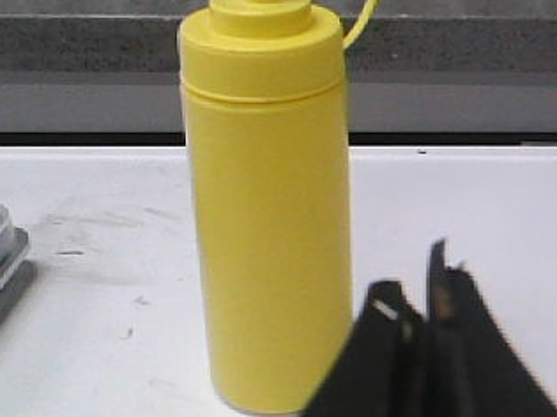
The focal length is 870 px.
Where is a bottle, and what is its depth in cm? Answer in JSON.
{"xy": [264, 103], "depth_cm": 31.2}
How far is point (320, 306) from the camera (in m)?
0.355
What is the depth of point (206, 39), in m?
0.310
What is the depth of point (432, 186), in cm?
55.4
